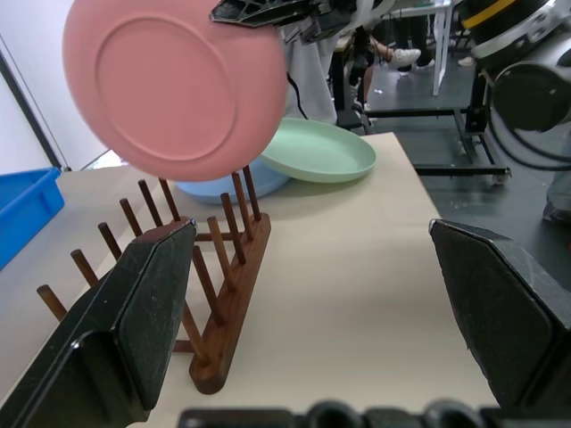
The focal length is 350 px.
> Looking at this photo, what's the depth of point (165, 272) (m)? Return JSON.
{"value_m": 0.080}
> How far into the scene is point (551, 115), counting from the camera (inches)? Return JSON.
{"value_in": 11.2}
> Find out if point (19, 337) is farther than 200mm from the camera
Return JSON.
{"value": true}
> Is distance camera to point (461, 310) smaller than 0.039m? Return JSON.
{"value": false}
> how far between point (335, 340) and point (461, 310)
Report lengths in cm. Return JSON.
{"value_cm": 21.0}
